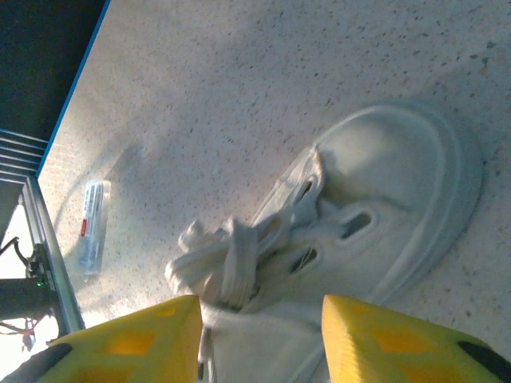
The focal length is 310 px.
With depth measured from the camera, does `depth(the packet at pixel [93, 227]) > depth(the shoe)` hold? yes
To get the shoe sharp after focusing on the packet at pixel [93, 227], would the focus have to move closer in? yes
To crop the packet at pixel [93, 227] out of this picture while leaving the shoe in, which edge, left or right, should the crop come from? left
Is the shoe's pixel x-coordinate greater than half the image width? yes
